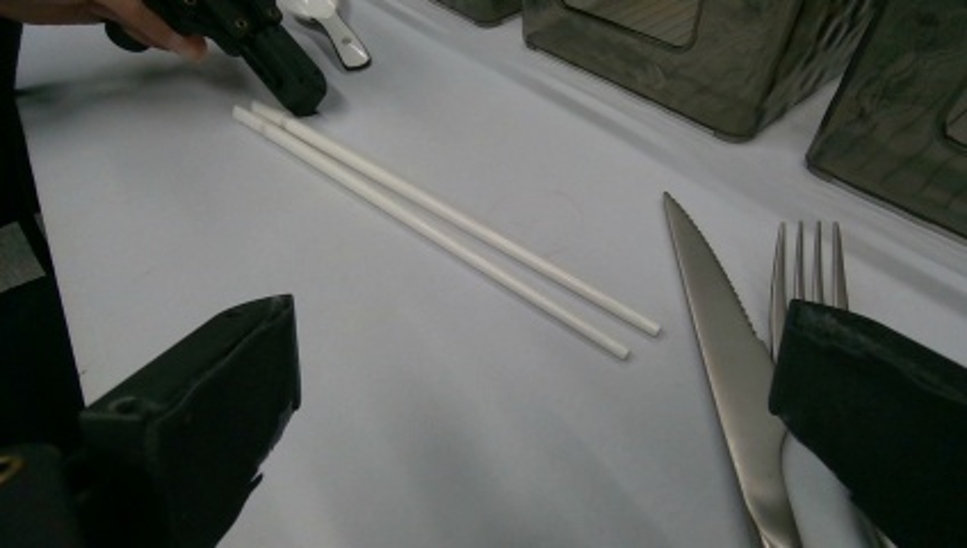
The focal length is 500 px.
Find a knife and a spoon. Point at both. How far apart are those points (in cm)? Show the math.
Knife: pixel (737, 359), depth ~ 15.6 cm
Spoon: pixel (347, 39), depth ~ 31.0 cm
Gap in the image plane ~ 24.0 cm
Depth gap = 31.0 - 15.6 = 15.4 cm
Total distance = sqrt(gap in the image plane**2 + depth gap**2) = sqrt(24.0**2 + 15.4**2) = 28.5 cm
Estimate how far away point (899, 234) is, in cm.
17.8
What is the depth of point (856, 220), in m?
0.18
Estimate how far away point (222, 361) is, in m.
0.07
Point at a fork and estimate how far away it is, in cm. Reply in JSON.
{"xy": [817, 284], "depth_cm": 16.9}
